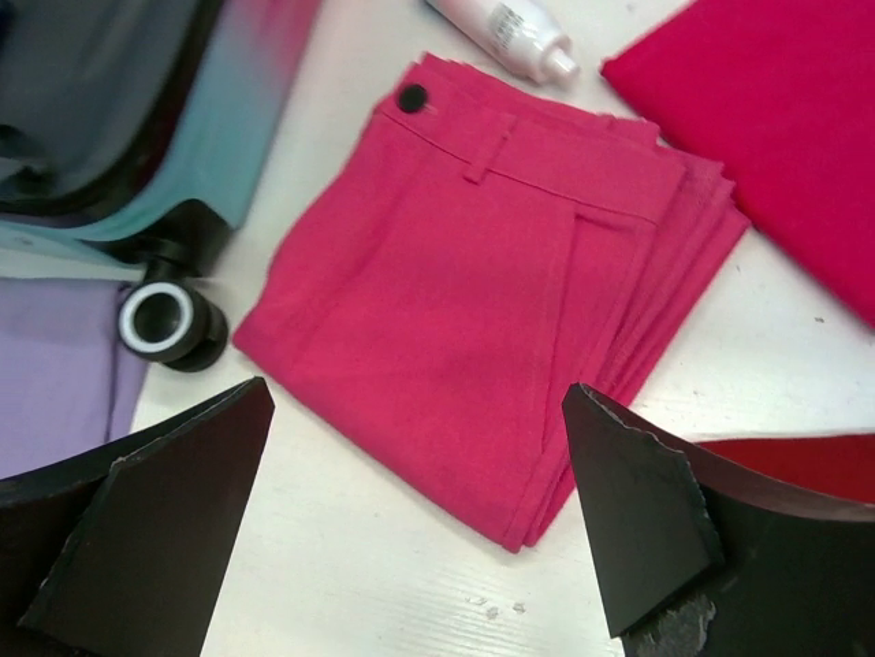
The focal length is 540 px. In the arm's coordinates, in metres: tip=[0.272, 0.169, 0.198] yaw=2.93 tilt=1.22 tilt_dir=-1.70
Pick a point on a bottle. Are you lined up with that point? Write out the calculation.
Bottle: at (514, 30)
Where the gripper would land if it went straight down: (486, 456)
Offset right in the image ≈ 0.029 m
Offset up in the image ≈ 0.274 m
Image right, in the arm's axes = (cos(yaw), sin(yaw)) = (cos(2.93), sin(2.93)) = (-0.978, 0.210)
Image up, in the arm's axes = (-sin(yaw), cos(yaw)) = (-0.210, -0.978)
Move = offset right × image right + offset up × image up = 0.029 × (-0.978, 0.210) + 0.274 × (-0.210, -0.978) = (-0.086, -0.262) m
Target = tip + move = (0.272, 0.169) + (-0.086, -0.262) = (0.186, -0.093) m
Length of the move = √((-0.086)² + (-0.262)²) = 0.276 m
Lined up (within 0.02 m)? 0.276 ≥ 0.02, so no
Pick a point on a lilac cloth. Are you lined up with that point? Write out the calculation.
Lilac cloth: at (71, 383)
Where the gripper would land if it went straight down: (486, 456)
Offset right in the image ≈ -0.295 m
Offset up in the image ≈ 0.055 m
Image right, in the arm's axes = (cos(yaw), sin(yaw)) = (cos(2.93), sin(2.93)) = (-0.978, 0.210)
Image up, in the arm's axes = (-sin(yaw), cos(yaw)) = (-0.210, -0.978)
Move = offset right × image right + offset up × image up = -0.295 × (-0.978, 0.210) + 0.055 × (-0.210, -0.978) = (0.277, -0.116) m
Target = tip + move = (0.272, 0.169) + (0.277, -0.116) = (0.549, 0.053) m
Length of the move = √(0.277² + (-0.116)²) = 0.300 m
Lined up (within 0.02 m)? 0.300 ≥ 0.02, so no
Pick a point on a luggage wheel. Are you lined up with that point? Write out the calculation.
Luggage wheel: at (171, 327)
Where the gripper would land if it went straight down: (486, 456)
Offset right in the image ≈ -0.192 m
Offset up in the image ≈ 0.078 m
Image right, in the arm's axes = (cos(yaw), sin(yaw)) = (cos(2.93), sin(2.93)) = (-0.978, 0.210)
Image up, in the arm's axes = (-sin(yaw), cos(yaw)) = (-0.210, -0.978)
Move = offset right × image right + offset up × image up = -0.192 × (-0.978, 0.210) + 0.078 × (-0.210, -0.978) = (0.171, -0.117) m
Target = tip + move = (0.272, 0.169) + (0.171, -0.117) = (0.443, 0.052) m
Length of the move = √(0.171² + (-0.117)²) = 0.207 m
Lined up (within 0.02 m)? 0.207 ≥ 0.02, so no
